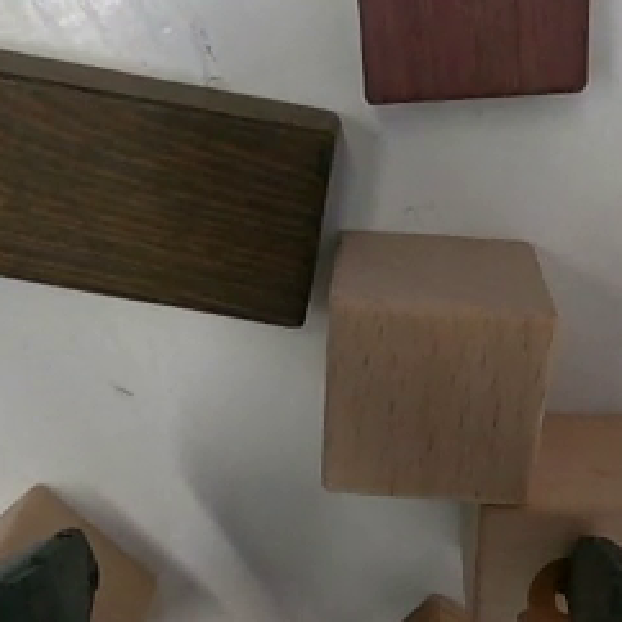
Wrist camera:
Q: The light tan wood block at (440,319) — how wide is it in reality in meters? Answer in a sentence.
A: I'd estimate 0.029 m.
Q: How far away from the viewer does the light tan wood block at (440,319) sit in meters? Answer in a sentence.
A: It's 0.132 m away.
